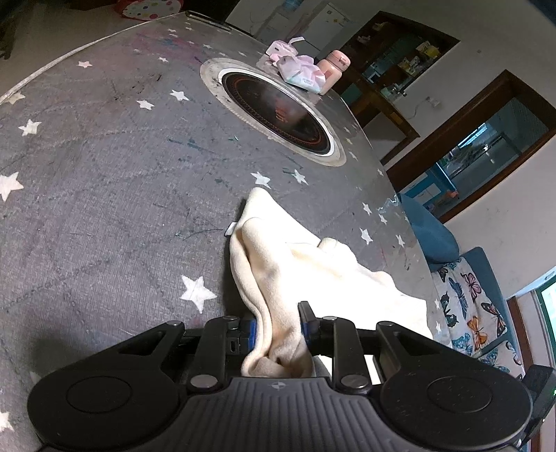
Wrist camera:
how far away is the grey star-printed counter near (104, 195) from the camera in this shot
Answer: Somewhere near 14.4 cm.
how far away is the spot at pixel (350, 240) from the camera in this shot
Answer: Somewhere near 30.5 cm.
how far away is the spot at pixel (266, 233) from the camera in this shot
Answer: Somewhere near 16.9 cm.
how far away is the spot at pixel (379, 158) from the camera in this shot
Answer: Somewhere near 254.7 cm.
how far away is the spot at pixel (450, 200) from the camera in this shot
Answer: Somewhere near 303.3 cm.
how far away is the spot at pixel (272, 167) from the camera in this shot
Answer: Somewhere near 28.7 cm.
